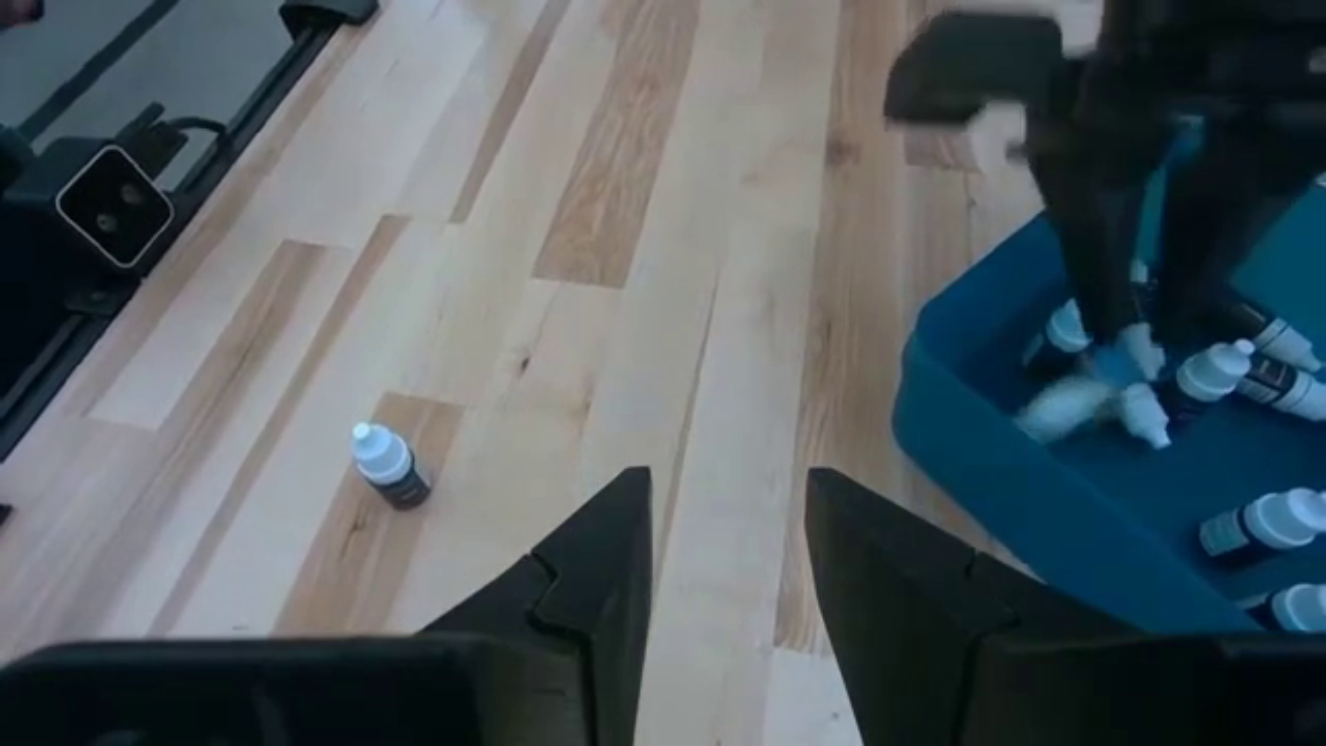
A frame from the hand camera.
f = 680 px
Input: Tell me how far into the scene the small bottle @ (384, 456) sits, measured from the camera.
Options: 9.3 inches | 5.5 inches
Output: 9.3 inches
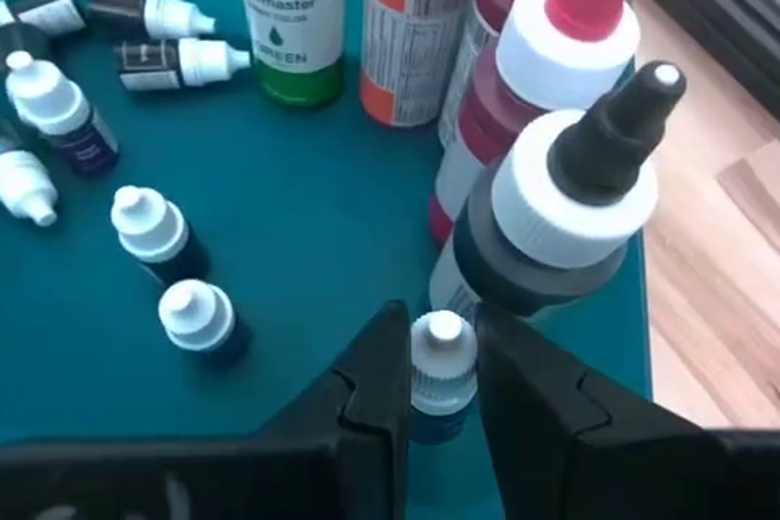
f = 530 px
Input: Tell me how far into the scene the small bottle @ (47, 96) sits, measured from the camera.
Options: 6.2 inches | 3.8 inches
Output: 6.2 inches
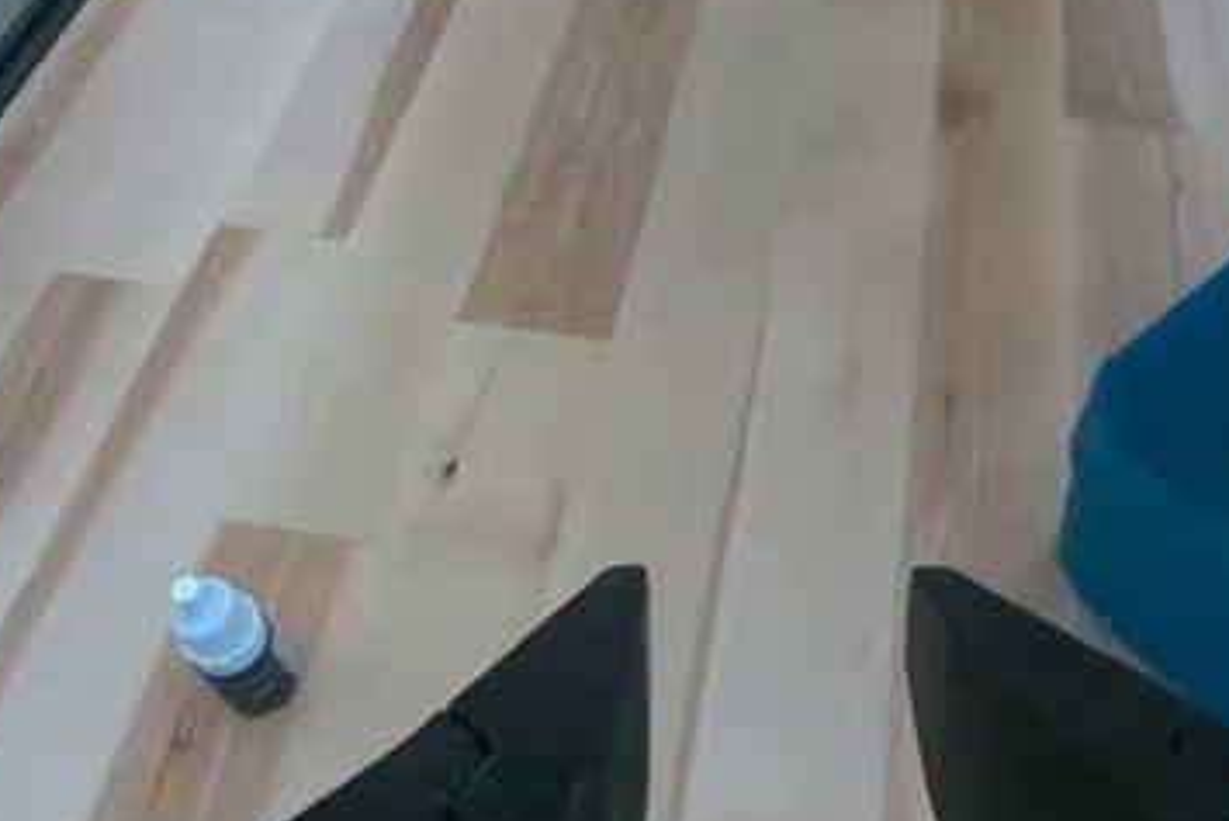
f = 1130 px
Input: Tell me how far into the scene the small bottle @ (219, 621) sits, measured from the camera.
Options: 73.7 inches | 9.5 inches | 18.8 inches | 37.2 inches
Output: 9.5 inches
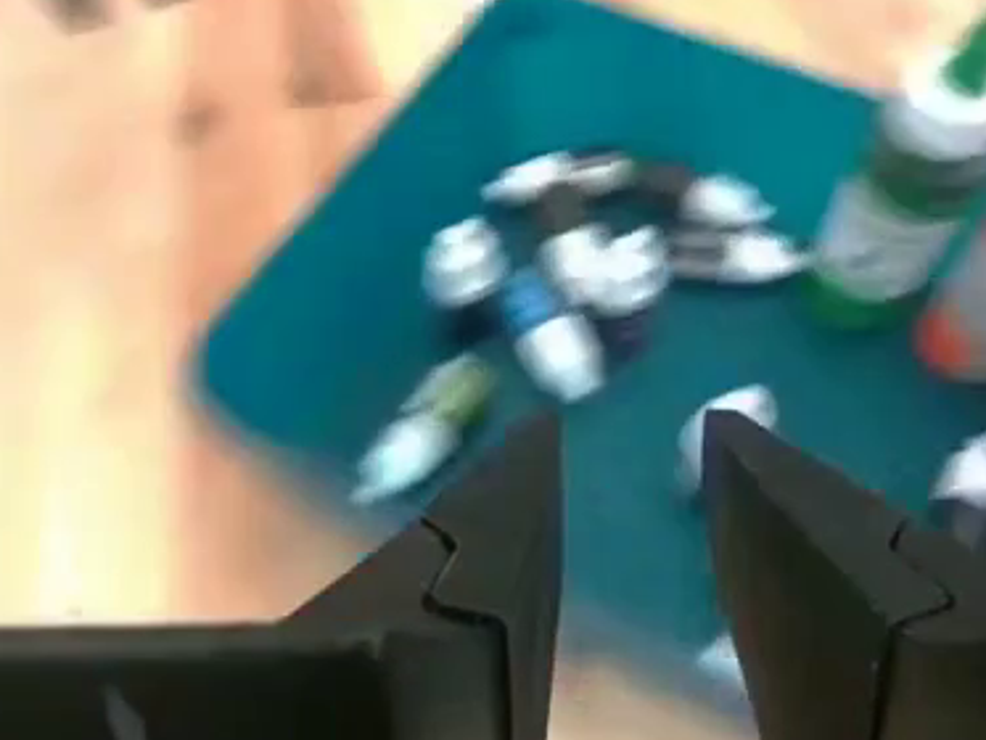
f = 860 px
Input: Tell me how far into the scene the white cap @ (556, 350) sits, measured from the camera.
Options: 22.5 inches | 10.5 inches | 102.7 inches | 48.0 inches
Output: 10.5 inches
